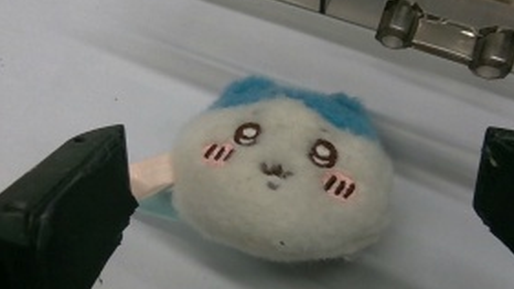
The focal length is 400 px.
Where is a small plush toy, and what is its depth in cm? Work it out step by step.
Position in the image: (278, 160)
Endpoints: (175, 150), (388, 193)
Size in the image = √((388 - 175)² + (193 - 150)²) = 217 px
True size ≈ 6.0 cm
Depth = focal length · true size / size in the image = 400 · 6.0 / 217 = 11.1 cm
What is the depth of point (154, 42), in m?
0.17
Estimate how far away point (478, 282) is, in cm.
12.2
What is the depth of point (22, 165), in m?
0.15
